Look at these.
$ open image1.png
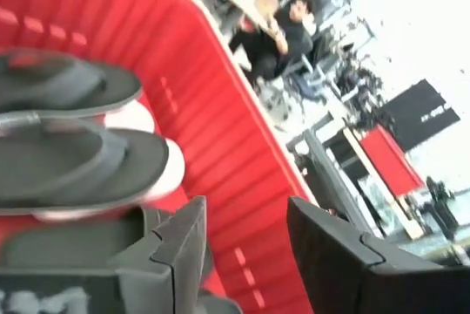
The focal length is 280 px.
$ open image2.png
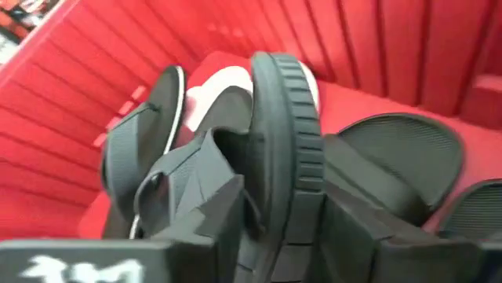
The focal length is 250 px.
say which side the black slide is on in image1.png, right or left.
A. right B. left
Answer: B. left
